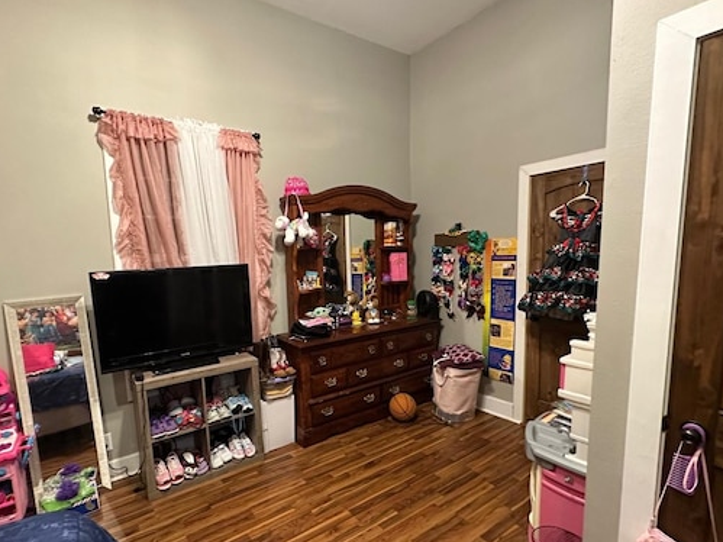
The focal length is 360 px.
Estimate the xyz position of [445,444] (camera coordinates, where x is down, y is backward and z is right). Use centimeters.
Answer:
(129, -263, 61)

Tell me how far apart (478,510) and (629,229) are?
1638 millimetres

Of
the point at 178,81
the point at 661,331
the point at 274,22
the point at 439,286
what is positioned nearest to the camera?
the point at 661,331

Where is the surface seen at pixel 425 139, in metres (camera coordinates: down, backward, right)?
(-1.24, -3.67, 0.59)

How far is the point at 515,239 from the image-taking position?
297cm

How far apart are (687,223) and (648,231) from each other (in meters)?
0.08

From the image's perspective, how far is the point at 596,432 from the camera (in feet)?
4.13

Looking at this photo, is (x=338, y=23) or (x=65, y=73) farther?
(x=338, y=23)

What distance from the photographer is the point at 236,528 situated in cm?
177

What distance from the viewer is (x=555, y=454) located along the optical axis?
4.90ft

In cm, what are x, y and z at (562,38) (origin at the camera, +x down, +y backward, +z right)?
(-157, -273, 135)

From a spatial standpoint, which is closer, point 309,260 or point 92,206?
point 92,206

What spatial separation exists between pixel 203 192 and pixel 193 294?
2.38ft

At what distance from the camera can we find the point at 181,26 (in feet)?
8.05

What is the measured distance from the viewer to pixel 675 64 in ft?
3.58

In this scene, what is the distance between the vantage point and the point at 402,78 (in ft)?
12.2

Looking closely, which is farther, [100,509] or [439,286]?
[439,286]

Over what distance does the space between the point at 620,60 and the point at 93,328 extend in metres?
2.79

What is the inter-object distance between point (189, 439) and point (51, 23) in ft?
8.61

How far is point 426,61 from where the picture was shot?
362 cm

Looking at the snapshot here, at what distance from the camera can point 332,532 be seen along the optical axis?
1.75 m

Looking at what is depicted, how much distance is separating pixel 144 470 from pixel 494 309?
9.22ft

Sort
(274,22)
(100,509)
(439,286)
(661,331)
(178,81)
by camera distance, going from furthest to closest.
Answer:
(439,286)
(274,22)
(178,81)
(100,509)
(661,331)
